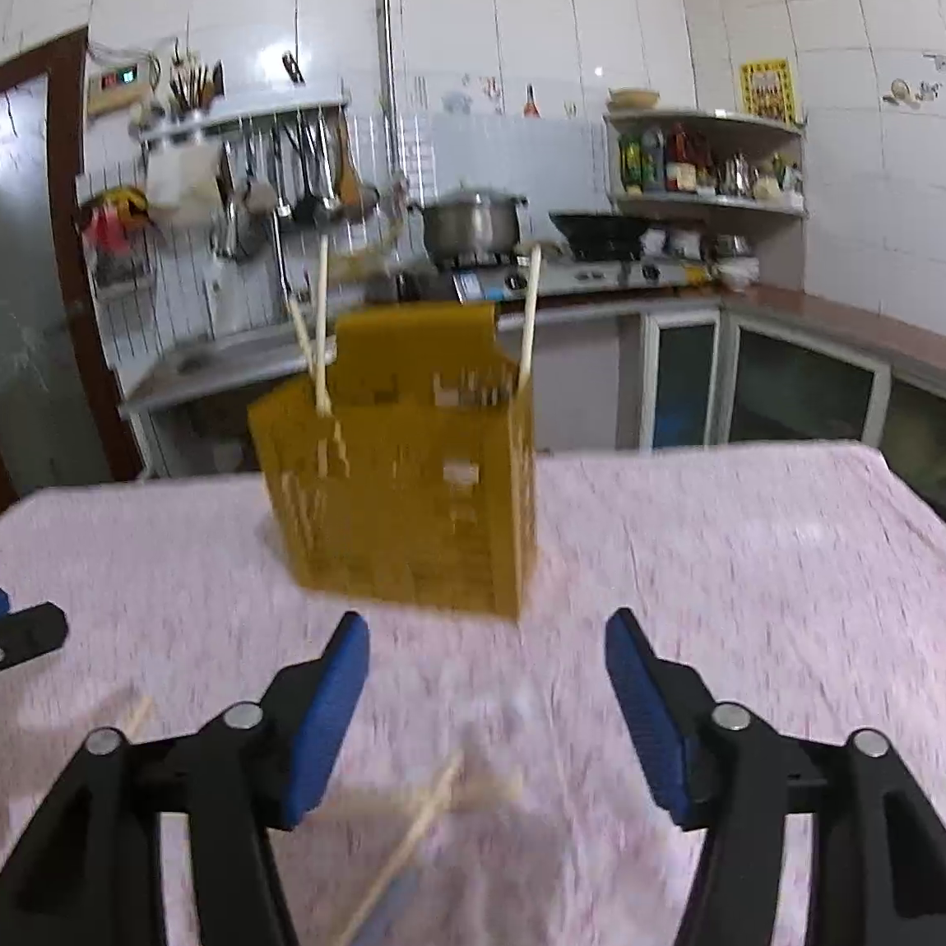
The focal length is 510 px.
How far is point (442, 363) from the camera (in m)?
0.30
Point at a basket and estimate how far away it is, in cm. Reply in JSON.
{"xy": [398, 459], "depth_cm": 25.5}
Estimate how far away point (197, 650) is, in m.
0.27
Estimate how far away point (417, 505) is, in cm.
26.6
